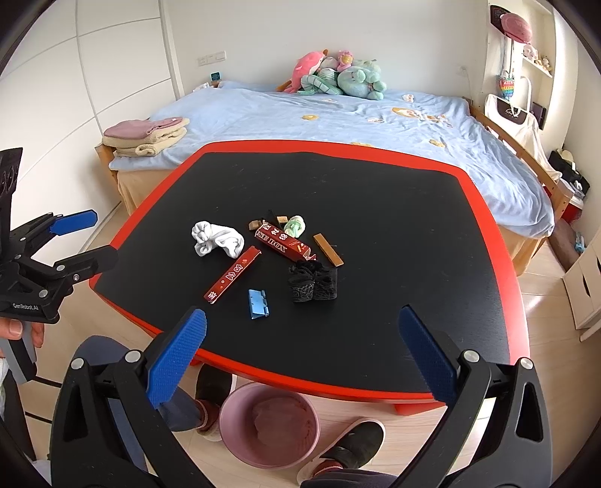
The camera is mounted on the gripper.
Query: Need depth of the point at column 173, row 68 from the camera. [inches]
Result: 52.0 inches
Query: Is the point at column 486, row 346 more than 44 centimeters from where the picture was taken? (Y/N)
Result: N
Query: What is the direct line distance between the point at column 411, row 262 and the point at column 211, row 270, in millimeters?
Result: 275 millimeters
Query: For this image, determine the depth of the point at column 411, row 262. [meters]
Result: 0.291 meters
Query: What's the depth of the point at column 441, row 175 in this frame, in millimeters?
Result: 437 millimeters
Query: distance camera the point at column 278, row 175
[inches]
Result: 17.7 inches
